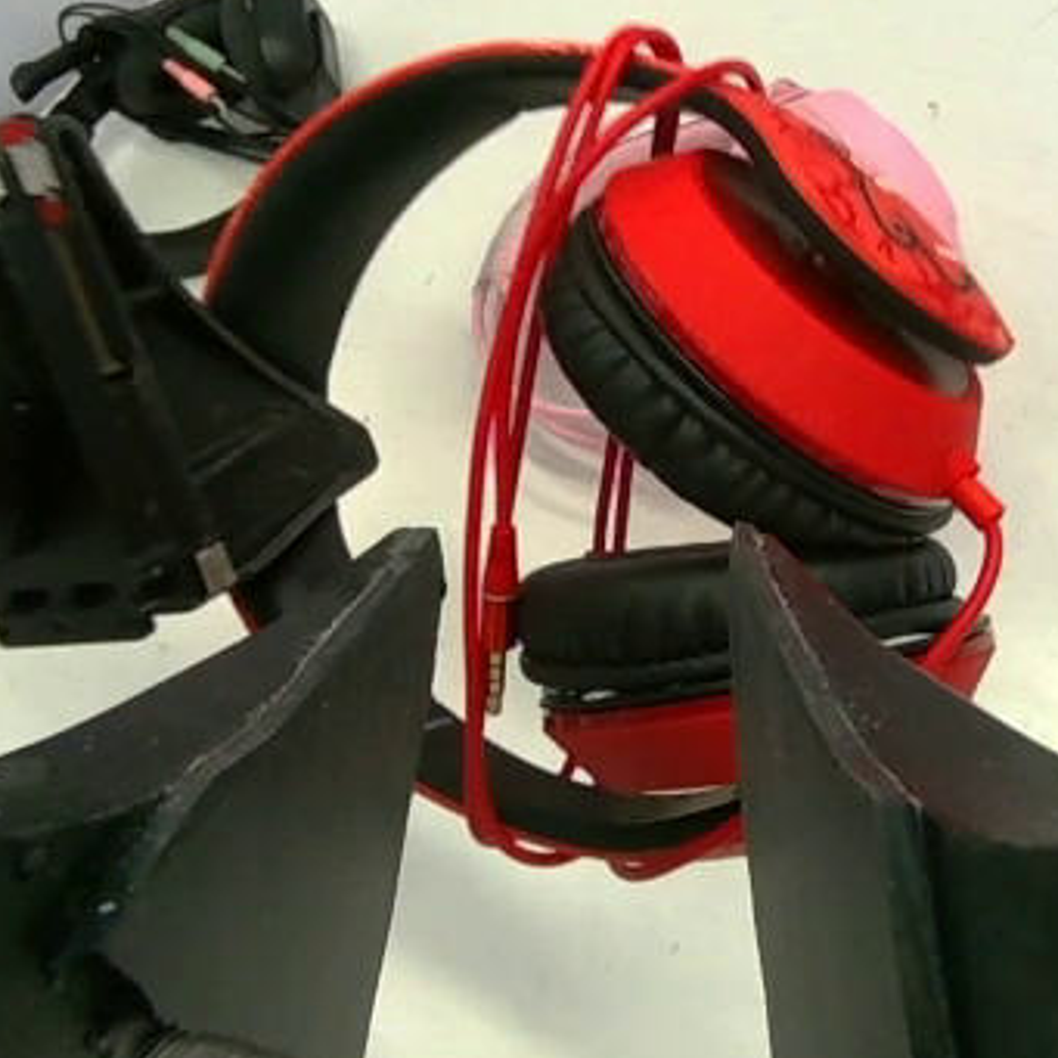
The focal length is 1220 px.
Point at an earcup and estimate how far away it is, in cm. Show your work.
Position in the image: (662, 407)
Endpoints: (546, 277), (864, 545)
Size in the image = √((864 − 546)² + (545 − 277)²) = 416 px
Actual size ≈ 7.1 cm
Distance = focal length × actual size / size in the image = 1220 × 7.1 / 416 = 20.8 cm
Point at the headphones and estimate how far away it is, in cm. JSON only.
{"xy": [228, 66], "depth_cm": 62.6}
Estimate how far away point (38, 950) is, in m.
0.052
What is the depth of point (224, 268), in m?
0.282
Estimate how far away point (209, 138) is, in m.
0.675
